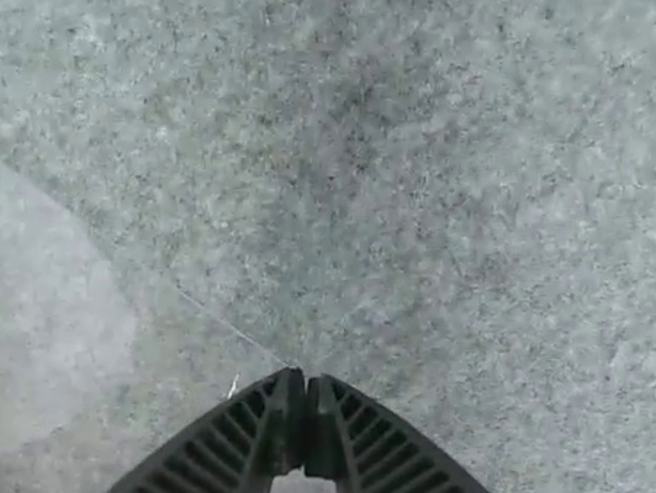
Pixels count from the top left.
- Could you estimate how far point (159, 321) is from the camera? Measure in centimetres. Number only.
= 21.9
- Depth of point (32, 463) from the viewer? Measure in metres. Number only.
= 0.221
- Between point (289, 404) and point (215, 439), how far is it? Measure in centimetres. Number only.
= 1.9
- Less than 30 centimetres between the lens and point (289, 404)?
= yes
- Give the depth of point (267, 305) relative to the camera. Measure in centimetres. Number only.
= 21.5
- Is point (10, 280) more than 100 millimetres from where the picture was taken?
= yes
